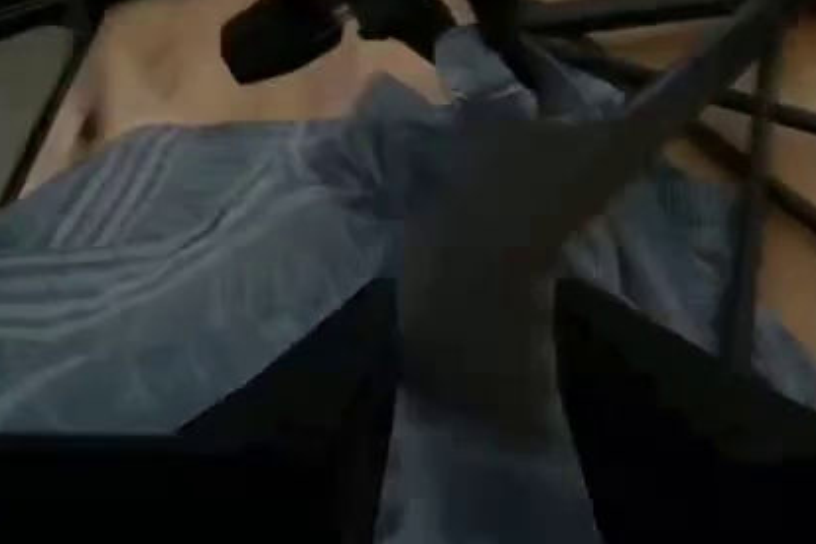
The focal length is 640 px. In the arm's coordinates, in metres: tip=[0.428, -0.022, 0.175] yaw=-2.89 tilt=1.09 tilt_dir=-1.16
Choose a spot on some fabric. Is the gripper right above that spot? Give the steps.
Fabric: pixel (135, 288)
Going straight down, the gripper lands at: (578, 538)
Offset right in the image ≈ -0.210 m
Offset up in the image ≈ 0.126 m
Image right, in the arm's axes = (cos(yaw), sin(yaw)) = (cos(-2.89), sin(-2.89)) = (-0.969, -0.249)
Image up, in the arm's axes = (-sin(yaw), cos(yaw)) = (0.249, -0.969)
Move = offset right · image right + offset up · image up = -0.210 · (-0.969, -0.249) + 0.126 · (0.249, -0.969) = (0.235, -0.070) m
Goal = tip + move = (0.428, -0.022) + (0.235, -0.070) = (0.663, -0.092) m
Distance to move = √(0.235² + (-0.070)²) = 0.245 m
Lined up (within 0.02 m)? 0.245 ≥ 0.02, so no
